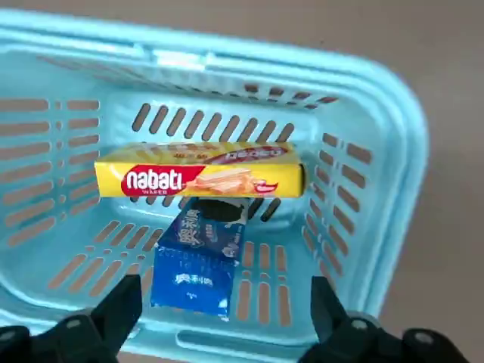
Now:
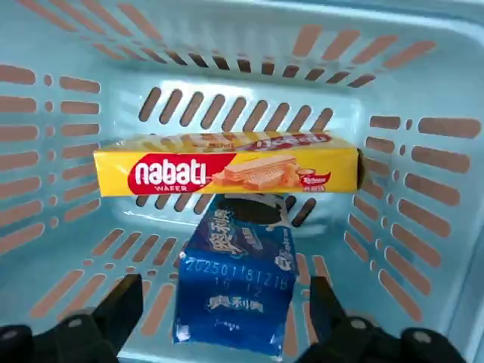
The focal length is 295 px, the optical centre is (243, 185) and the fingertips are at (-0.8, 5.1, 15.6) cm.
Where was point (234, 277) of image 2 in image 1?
[192, 261]
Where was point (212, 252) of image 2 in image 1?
[178, 244]
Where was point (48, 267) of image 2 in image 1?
[58, 251]
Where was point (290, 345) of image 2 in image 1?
[241, 311]
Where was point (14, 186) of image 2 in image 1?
[31, 189]
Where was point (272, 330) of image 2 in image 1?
[219, 298]
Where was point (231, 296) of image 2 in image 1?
[190, 274]
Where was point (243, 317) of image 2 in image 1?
[200, 289]
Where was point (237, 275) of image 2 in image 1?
[194, 259]
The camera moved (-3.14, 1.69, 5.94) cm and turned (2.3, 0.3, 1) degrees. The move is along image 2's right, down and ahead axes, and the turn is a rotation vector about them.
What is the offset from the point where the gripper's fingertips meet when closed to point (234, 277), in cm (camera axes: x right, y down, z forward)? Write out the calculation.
In image 1: (192, 261)
Lens distortion: small
With the camera's turn undone = (192, 261) rotated by (-2.3, -0.3, -1) degrees = (191, 275)
Disparity in x = 191 - 234 = -43 px
Pixels from centre = 191 - 243 = -52 px
Depth = (focal length · move right - pixels from centre · move ahead) / disparity = (295 · (-3.14) - (-52) · 5.94) / (-43) = (-926.3 - (-308.88)) / (-43) = -617.42 / (-43) = 14.4 cm
Right of the camera = (x - centre x) · depth / focal length = (234 - 243) · 14.4 / 295 = -0.4 cm
Down from the camera = (y - centre y) · depth / focal length = (277 - 185) · 14.4 / 295 = 4.5 cm
From the fingertips = (right, down, depth) - fingertips = (-0.4, 4.5, 14.4) - (-0.8, 5.1, 15.6) = (0.4, -0.6, -1.2) cm
Between the fingers? yes
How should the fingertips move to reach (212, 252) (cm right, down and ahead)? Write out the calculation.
In image 1: (178, 244)
Lens distortion: small
With the camera's turn undone = (178, 244) rotated by (-2.3, -0.3, -1) degrees = (177, 258)
Disparity in x = 177 - 212 = -35 px
Pixels from centre = 177 - 243 = -66 px
Depth = (focal length · move right - pixels from centre · move ahead) / disparity = (295 · (-3.14) - (-66) · 5.94) / (-35) = (-926.3 - (-392.04)) / (-35) = -534.26 / (-35) = 15.3 cm
Right of the camera = (x - centre x) · depth / focal length = (212 - 243) · 15.3 / 295 = -1.6 cm
Down from the camera = (y - centre y) · depth / focal length = (252 - 185) · 15.3 / 295 = 3.5 cm
From the fingertips = (right, down, depth) - fingertips = (-1.6, 3.5, 15.3) - (-0.8, 5.1, 15.6) = (-0.8, -1.6, -0.3) cm
Between the fingers? maybe
